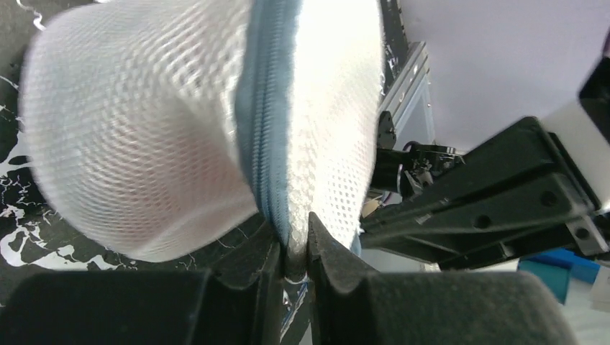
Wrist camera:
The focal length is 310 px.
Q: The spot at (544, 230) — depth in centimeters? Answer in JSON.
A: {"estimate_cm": 17.8}
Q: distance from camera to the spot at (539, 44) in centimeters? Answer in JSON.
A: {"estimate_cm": 47.9}
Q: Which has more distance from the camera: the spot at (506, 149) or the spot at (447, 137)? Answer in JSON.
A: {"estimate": "spot at (447, 137)"}
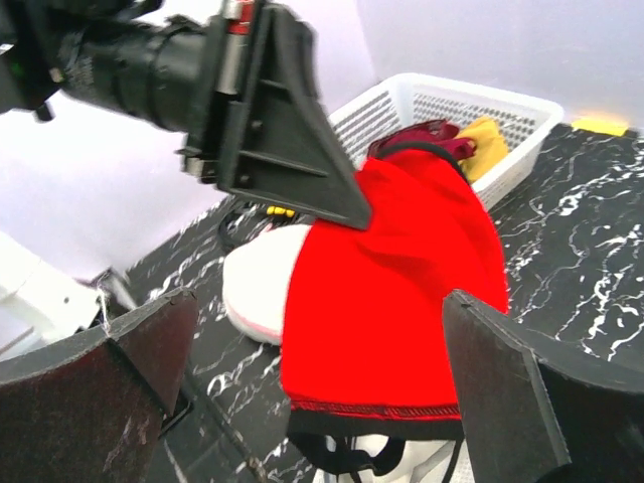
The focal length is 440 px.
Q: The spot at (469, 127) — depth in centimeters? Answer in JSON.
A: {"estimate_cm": 69.6}
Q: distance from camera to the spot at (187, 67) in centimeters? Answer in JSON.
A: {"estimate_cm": 23.0}
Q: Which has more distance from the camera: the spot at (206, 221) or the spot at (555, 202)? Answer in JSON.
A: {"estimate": "spot at (206, 221)"}
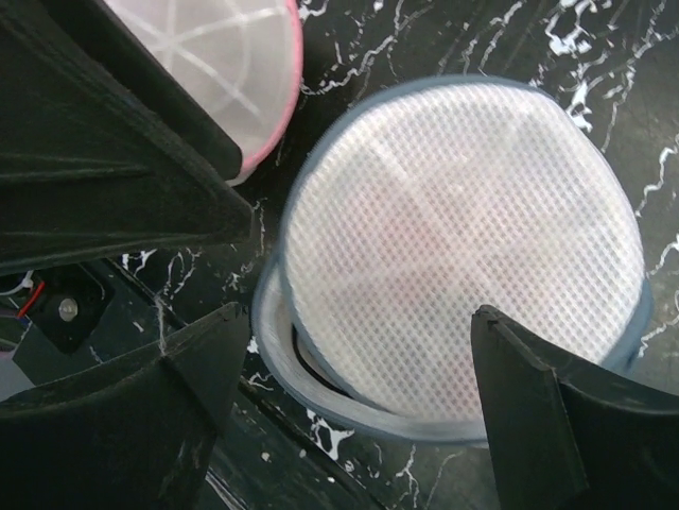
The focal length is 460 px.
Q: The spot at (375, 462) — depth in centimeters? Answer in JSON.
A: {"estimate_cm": 30.5}
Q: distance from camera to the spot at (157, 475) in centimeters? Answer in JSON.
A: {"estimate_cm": 9.0}
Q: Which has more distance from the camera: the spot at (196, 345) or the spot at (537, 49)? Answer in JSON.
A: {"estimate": "spot at (537, 49)"}
